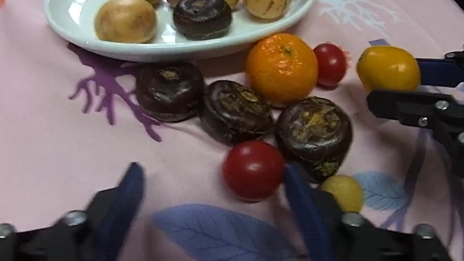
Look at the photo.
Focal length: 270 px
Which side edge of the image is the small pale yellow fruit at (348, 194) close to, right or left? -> Right.
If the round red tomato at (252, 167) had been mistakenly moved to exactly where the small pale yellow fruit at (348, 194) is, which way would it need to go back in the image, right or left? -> Left.
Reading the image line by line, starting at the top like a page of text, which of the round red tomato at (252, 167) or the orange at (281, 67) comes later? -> The round red tomato.
